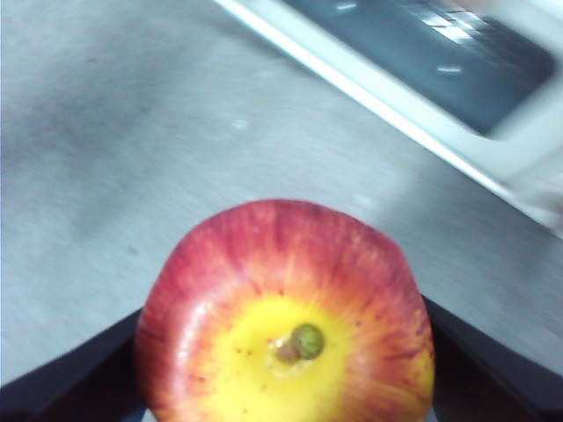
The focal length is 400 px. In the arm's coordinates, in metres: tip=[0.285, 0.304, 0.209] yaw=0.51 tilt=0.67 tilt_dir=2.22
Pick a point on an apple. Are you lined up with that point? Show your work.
Apple: pixel (286, 331)
Spot straight below the gripper: (291, 305)
Gap right in the picture ≈ 0.003 m
Gap up in the picture ≈ -0.007 m
Picture right, in the arm's axes = (cos(yaw), sin(yaw)) = (cos(0.51), sin(0.51)) = (0.873, 0.488)
Picture up, in the arm's axes = (-sin(yaw), cos(yaw)) = (-0.488, 0.873)
Move = gap right × picture right + gap up × picture up = 0.003 × (0.873, 0.488) + (-0.007) × (-0.488, 0.873) = (0.006, -0.005) m
New position = tip + move = (0.285, 0.304) + (0.006, -0.005) = (0.291, 0.299) m
Distance to move = √(0.006² + (-0.005)²) = 0.008 m
Lined up (within 0.02 m)? 0.008 < 0.02, so yes
